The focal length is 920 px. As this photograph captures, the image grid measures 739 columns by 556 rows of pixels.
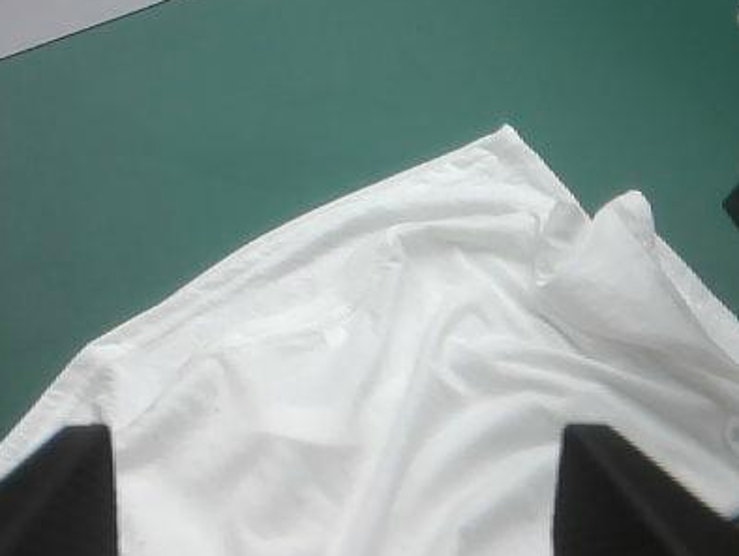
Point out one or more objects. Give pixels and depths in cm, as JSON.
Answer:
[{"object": "T-shirt", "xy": [379, 442], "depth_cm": 55.1}]

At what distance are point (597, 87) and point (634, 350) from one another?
25.0 centimetres

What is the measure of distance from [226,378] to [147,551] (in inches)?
4.32

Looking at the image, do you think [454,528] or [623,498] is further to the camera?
[454,528]

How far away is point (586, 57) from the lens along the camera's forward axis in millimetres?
774

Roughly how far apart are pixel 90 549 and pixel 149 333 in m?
0.48

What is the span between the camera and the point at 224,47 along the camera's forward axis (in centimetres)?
73.3

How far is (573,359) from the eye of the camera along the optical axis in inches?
23.41

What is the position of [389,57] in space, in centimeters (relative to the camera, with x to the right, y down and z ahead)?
(1.6, -17.9, 74.8)

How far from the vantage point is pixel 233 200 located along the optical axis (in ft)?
2.12

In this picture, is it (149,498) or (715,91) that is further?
(715,91)

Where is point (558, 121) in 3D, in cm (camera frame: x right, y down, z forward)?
(14.7, -12.2, 72.6)

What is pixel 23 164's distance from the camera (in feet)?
2.11

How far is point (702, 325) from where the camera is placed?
1.999ft

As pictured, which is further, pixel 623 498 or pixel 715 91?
pixel 715 91

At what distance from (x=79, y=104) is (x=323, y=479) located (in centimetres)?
34.3

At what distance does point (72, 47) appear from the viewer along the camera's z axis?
71.5 centimetres

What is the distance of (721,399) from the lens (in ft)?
1.93
